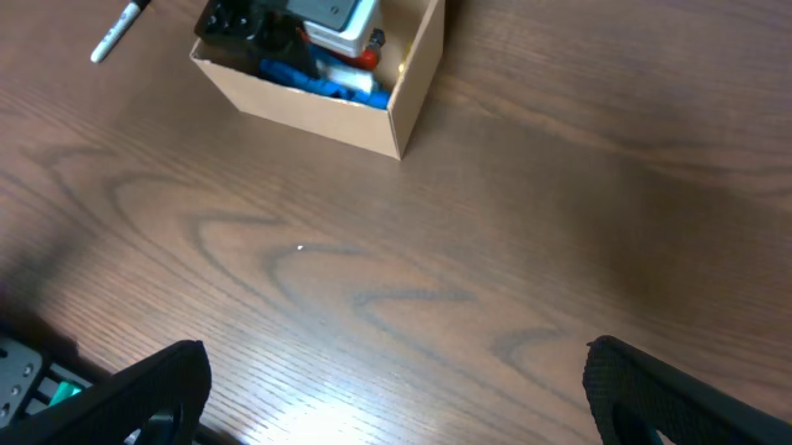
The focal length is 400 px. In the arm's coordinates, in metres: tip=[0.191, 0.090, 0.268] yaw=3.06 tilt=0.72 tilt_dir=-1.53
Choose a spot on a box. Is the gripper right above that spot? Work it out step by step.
Box: at (355, 124)
Going straight down, the gripper lands at: (424, 345)
Error right in the picture ≈ -0.057 m
Error up in the picture ≈ 0.189 m
Picture right, in the arm's axes = (cos(yaw), sin(yaw)) = (cos(3.06), sin(3.06)) = (-0.997, 0.082)
Picture up, in the arm's axes = (-sin(yaw), cos(yaw)) = (-0.082, -0.997)
Move = error right × picture right + error up × picture up = -0.057 × (-0.997, 0.082) + 0.189 × (-0.082, -0.997) = (0.041, -0.193) m
New position = tip + move = (0.191, 0.090) + (0.041, -0.193) = (0.232, -0.103) m
Length of the move = √(0.041² + (-0.193)²) = 0.197 m
Lined up (within 0.02 m)? 0.197 ≥ 0.02, so no
